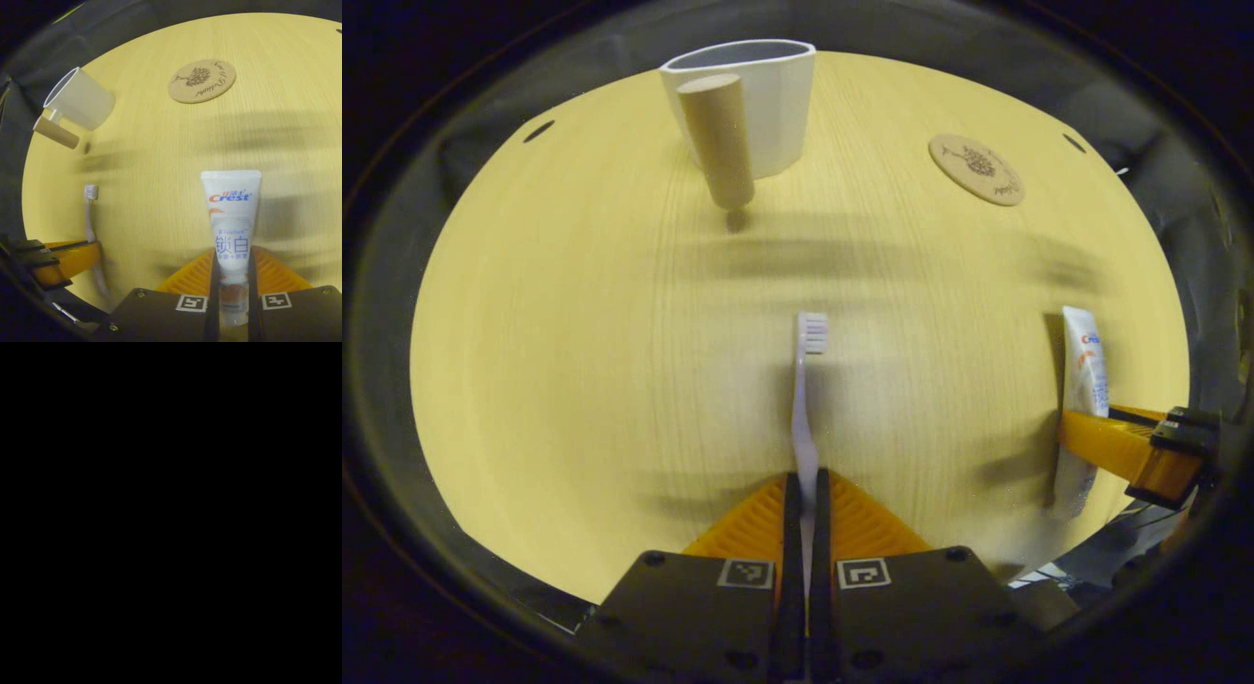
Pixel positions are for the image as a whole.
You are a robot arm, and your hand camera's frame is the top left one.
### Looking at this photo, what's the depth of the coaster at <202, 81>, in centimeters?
20.3 cm

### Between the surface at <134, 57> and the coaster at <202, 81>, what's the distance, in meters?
0.246 m

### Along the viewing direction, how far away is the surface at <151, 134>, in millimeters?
213 mm

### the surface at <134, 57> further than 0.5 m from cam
No

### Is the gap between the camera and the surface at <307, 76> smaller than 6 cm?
No

